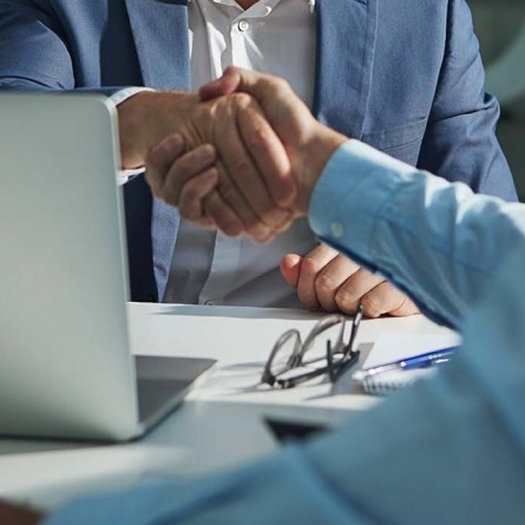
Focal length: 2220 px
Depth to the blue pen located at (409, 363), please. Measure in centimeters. It's roughly 247.2cm from the lens.
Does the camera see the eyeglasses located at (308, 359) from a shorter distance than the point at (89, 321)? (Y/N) N
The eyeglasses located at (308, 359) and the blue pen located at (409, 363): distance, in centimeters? Approximately 13.5cm.
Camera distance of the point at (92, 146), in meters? 2.080m.
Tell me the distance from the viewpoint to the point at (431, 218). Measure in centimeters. That's 239.9cm.
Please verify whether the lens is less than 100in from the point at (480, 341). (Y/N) Y
